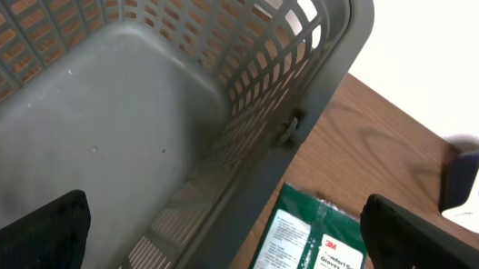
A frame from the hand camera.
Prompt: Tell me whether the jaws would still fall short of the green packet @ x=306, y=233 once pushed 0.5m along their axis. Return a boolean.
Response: false

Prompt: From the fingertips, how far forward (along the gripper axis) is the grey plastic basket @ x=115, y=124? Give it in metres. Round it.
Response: 0.27

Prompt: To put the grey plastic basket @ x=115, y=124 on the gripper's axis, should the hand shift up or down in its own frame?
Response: down

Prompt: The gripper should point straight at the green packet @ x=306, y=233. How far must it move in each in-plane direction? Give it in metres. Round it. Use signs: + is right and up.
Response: (0.11, -0.26)

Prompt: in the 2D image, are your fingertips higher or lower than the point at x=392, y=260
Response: higher

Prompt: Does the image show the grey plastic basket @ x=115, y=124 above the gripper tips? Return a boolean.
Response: true

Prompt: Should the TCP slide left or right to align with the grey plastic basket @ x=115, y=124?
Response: left

